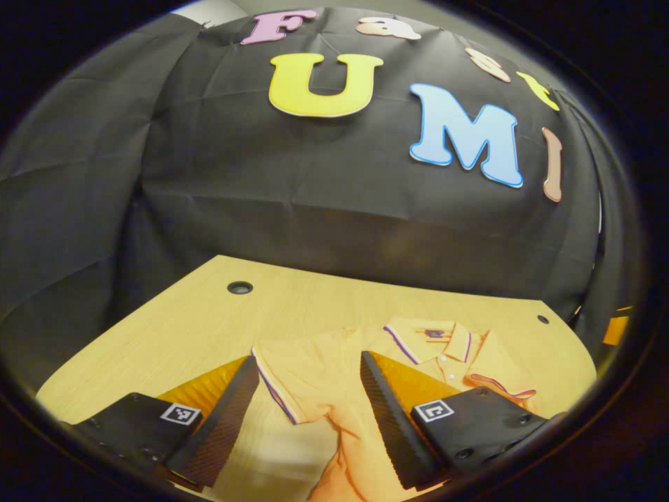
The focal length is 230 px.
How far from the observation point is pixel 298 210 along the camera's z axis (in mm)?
574

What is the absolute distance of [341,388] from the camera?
23.2 centimetres

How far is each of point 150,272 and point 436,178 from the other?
3.521ft

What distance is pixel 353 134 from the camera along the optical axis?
20.77 inches

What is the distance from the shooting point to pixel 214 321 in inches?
12.29

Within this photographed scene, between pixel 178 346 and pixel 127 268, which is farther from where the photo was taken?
pixel 127 268

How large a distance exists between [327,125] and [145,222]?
2.466 feet

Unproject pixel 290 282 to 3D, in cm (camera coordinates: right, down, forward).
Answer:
(-10.2, 8.4, 50.6)

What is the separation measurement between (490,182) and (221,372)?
0.712m

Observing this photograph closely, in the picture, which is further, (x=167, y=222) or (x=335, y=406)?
(x=167, y=222)

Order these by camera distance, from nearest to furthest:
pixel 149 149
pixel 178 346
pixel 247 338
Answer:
pixel 178 346 → pixel 247 338 → pixel 149 149

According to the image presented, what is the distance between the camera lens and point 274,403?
192 millimetres

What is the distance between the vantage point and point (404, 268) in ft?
1.924

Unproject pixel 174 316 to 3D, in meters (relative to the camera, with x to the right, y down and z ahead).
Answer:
(-0.268, 0.127, 0.291)

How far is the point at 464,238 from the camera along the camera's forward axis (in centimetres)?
54.8

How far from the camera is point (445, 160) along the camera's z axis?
1.663 ft

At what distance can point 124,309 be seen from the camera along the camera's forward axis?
533mm

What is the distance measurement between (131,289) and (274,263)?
24.87 inches

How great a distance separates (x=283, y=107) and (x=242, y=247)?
0.495m

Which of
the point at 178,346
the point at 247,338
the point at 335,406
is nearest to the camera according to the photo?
the point at 335,406

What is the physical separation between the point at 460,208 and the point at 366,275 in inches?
13.35

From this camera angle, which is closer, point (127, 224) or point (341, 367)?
point (341, 367)

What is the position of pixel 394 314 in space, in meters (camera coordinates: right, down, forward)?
(0.126, 0.148, 0.434)
